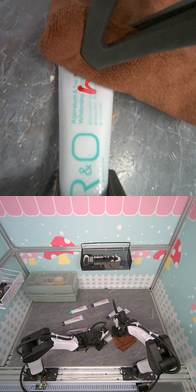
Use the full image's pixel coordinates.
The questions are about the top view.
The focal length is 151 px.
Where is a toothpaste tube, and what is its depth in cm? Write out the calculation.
Pixel: (84, 130)
Edge pixels: (59, 151), (109, 151)
Size in pixels = 109 − 59 = 50 px
Real size ≈ 2.9 cm
Distance from the camera = focal length × real size / size in pixels = 151 × 2.9 / 50 = 8.8 cm
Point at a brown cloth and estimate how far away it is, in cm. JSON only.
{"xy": [168, 84], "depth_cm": 8.8}
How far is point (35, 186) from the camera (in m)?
0.093
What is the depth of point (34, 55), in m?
0.116
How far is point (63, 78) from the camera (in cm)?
9.4
